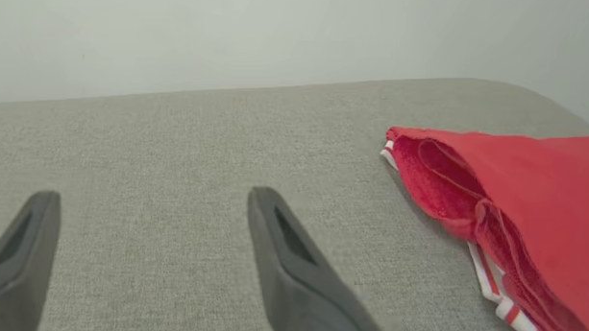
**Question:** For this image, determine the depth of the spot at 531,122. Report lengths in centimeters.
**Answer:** Looks like 45.8 centimeters.

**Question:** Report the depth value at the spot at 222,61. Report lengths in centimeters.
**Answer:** 62.2 centimeters from the camera.

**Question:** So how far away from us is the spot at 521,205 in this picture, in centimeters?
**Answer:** Approximately 27.7 centimeters.

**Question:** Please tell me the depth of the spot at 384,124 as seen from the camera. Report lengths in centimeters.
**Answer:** It's roughly 42.3 centimeters from the lens.

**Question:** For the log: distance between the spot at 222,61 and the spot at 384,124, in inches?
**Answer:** Around 11.0 inches.

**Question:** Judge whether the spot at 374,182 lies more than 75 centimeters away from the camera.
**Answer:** No.

